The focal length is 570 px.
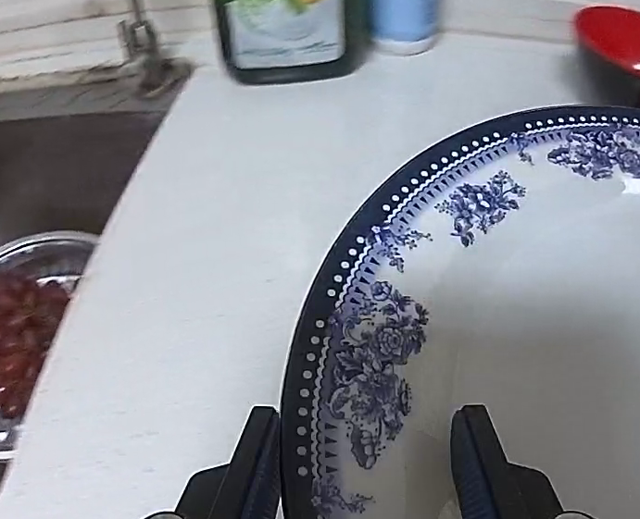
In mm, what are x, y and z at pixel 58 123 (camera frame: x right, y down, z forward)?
(-221, -115, 435)

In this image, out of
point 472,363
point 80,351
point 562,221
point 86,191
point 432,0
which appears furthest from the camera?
point 86,191

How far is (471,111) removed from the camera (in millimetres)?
365

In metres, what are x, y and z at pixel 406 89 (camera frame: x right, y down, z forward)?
(0.060, -0.121, 0.389)

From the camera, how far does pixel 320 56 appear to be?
1.247 ft

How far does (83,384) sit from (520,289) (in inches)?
7.58

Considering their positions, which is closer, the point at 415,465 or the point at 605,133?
the point at 415,465

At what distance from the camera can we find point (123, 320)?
26.2cm

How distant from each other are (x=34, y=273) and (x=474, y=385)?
48.7cm

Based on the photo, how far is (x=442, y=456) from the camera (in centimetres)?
12.0

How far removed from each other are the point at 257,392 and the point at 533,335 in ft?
0.426

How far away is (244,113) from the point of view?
1.239 feet

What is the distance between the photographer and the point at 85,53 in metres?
0.474

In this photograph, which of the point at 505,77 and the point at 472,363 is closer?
the point at 472,363

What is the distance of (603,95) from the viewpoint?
330 mm

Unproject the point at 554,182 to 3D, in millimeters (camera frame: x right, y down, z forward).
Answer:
(70, -23, 159)

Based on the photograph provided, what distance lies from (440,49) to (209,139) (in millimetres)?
203

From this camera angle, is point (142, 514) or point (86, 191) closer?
point (142, 514)

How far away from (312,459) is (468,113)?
0.306m

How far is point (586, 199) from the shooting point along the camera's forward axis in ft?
0.520

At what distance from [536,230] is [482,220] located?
0.017 meters

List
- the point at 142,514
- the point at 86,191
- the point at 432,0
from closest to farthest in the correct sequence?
the point at 142,514
the point at 432,0
the point at 86,191

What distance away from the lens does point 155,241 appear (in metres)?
0.297
